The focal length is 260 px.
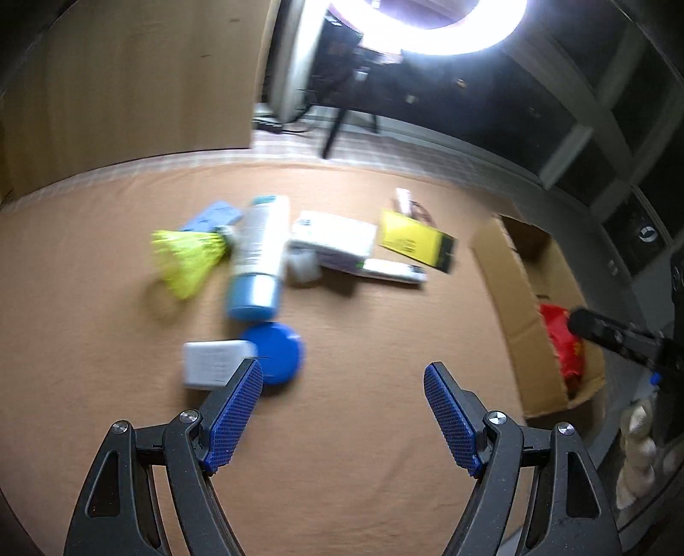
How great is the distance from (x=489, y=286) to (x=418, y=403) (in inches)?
7.37

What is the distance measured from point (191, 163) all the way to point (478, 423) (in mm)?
412

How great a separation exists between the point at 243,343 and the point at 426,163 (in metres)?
0.466

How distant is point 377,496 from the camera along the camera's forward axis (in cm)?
16.0

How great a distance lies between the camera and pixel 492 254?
0.970 ft

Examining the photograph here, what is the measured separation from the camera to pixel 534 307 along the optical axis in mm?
228

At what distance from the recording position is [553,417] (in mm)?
233

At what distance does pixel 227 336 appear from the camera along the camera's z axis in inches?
7.81

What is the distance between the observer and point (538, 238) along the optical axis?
340 mm

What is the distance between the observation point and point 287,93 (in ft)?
1.156

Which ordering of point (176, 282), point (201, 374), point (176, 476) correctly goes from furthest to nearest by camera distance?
point (176, 282)
point (201, 374)
point (176, 476)

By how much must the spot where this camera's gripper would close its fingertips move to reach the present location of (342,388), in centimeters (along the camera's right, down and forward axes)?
(-0.1, 4.3, 7.2)

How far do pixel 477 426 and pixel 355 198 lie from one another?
0.309 m

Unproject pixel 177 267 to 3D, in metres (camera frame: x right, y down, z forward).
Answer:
(-0.131, -0.019, 0.176)

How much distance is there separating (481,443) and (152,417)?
0.213 m

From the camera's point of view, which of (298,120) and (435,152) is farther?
(435,152)

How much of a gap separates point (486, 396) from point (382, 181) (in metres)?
0.320

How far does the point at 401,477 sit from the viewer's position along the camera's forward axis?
0.172 m

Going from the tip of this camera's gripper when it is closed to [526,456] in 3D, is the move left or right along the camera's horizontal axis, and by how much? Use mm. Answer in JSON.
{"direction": "right", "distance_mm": 55}

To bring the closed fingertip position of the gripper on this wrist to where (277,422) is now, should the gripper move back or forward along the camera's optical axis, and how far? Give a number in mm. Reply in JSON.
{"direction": "forward", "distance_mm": 45}

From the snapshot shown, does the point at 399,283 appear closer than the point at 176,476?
No

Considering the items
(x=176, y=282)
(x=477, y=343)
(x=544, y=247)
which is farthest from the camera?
(x=544, y=247)

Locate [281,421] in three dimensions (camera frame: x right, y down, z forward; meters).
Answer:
(-0.047, 0.097, 0.177)

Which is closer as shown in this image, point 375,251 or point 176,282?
point 176,282

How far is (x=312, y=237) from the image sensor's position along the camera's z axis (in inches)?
9.17

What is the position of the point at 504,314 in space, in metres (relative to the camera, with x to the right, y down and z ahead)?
(0.195, 0.028, 0.276)

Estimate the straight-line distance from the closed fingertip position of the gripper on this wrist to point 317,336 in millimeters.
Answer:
92
